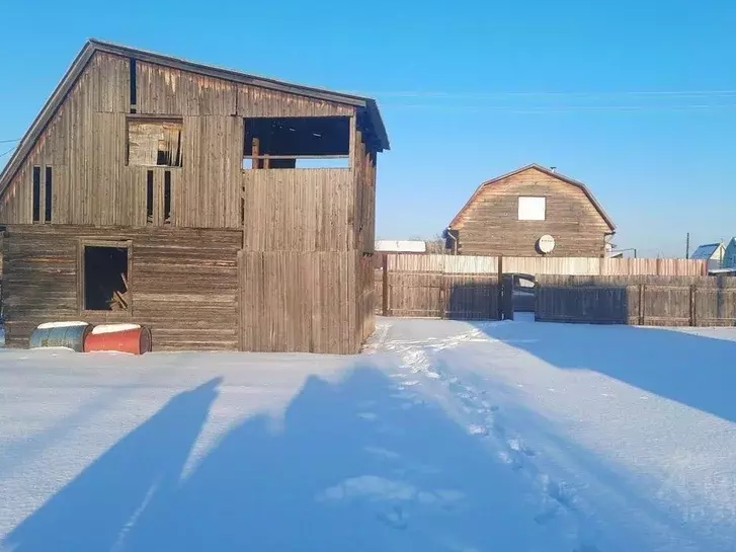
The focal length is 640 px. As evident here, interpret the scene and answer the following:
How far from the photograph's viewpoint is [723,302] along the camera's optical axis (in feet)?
71.0

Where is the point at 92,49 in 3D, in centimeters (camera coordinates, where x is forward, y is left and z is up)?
(1455, 607, 502)

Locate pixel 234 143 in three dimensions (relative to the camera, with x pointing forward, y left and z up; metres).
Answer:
(14.34, 2.94, 2.94)

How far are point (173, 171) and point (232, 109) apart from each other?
193 cm

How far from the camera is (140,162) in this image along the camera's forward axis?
15073 mm

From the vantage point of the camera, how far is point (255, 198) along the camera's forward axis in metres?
14.4

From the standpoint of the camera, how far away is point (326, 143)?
711 inches

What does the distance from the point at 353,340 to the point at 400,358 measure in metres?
1.10

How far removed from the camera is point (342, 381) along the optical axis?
10861 millimetres

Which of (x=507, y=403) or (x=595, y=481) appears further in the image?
(x=507, y=403)

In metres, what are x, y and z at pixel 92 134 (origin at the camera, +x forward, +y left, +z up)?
(14.82, 6.19, 3.20)

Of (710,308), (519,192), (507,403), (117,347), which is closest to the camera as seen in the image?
(507,403)

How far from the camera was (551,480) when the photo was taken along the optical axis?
228 inches

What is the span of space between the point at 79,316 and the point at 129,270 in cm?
153

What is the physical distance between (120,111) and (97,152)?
1060 millimetres

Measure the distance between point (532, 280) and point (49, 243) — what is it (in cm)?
1876

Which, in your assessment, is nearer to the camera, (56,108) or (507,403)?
(507,403)

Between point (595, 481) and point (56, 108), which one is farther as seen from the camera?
point (56, 108)

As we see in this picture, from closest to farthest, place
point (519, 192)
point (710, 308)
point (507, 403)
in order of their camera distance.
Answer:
point (507, 403) < point (710, 308) < point (519, 192)

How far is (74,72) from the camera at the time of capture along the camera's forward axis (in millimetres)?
14666

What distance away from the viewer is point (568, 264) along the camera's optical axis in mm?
28707

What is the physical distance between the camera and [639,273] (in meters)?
28.2

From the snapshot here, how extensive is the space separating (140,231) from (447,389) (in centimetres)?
827
